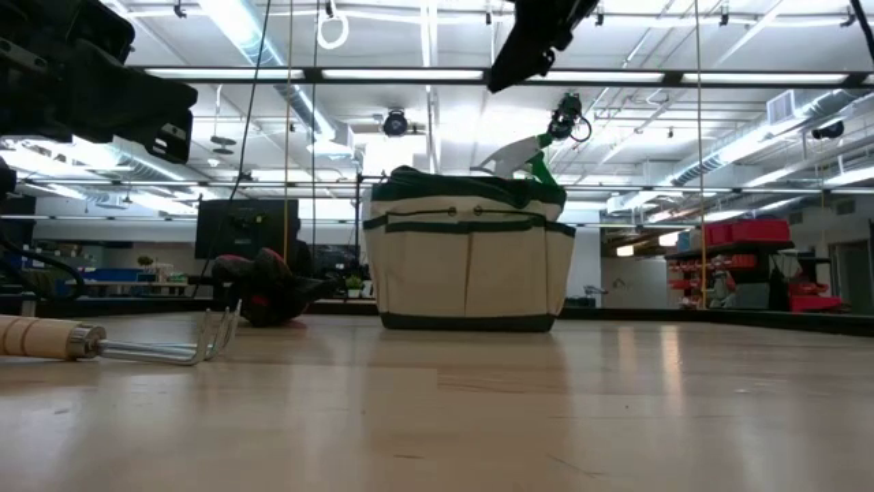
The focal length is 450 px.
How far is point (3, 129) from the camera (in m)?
0.36
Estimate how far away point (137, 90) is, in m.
0.33
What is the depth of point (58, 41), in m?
0.34
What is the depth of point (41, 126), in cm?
35.4
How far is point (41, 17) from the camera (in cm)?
34.2
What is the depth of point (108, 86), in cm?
33.7
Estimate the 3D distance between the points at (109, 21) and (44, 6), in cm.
4.1
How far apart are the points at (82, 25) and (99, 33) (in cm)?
1.4
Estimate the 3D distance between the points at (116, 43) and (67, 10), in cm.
4.5
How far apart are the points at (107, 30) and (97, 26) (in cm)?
0.8
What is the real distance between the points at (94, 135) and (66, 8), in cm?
9.4
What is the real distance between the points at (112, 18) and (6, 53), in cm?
10.7
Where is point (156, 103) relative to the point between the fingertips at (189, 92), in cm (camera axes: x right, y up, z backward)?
-2.0, -1.1, 0.8
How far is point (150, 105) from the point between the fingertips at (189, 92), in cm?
2.9
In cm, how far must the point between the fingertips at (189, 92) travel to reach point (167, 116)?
3.2
